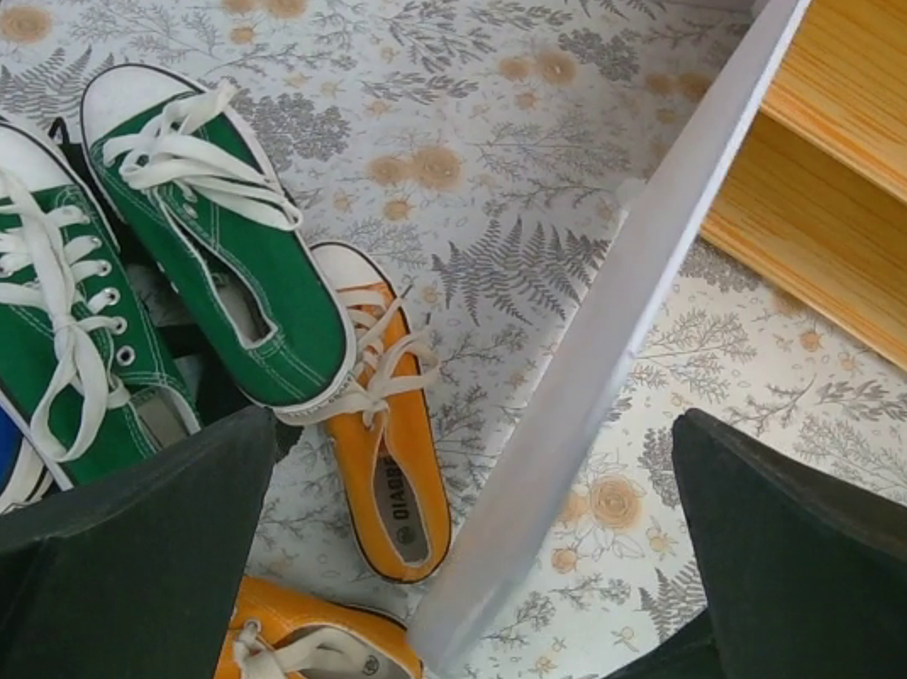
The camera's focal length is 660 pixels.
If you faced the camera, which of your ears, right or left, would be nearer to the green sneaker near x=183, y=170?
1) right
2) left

1)

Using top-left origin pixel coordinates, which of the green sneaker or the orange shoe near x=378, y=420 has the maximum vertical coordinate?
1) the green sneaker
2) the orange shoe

2)

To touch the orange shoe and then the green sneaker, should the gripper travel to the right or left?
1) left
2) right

1)

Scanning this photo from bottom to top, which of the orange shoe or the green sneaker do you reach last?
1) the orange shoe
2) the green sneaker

2)

